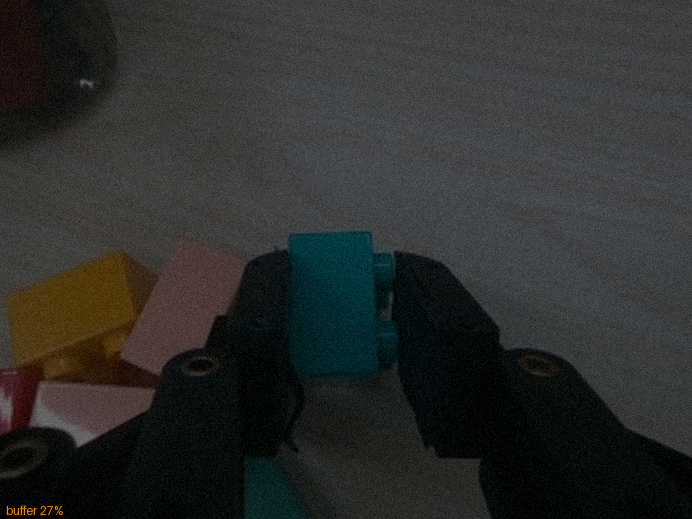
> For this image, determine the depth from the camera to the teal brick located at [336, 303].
Its depth is about 9.5 cm.
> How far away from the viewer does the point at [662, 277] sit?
It's about 13.4 cm away.
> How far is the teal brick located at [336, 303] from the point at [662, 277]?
Looks like 9.5 cm.
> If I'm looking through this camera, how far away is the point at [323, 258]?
The point at [323, 258] sits about 9.8 cm away.
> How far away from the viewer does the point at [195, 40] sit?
About 17.2 cm from the camera.
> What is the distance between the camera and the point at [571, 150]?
14.8 cm, roughly.
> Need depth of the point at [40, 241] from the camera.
14.8 cm.
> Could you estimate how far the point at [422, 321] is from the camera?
8.1 cm or so.
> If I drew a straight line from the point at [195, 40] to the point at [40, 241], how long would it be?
I get 9.3 cm.
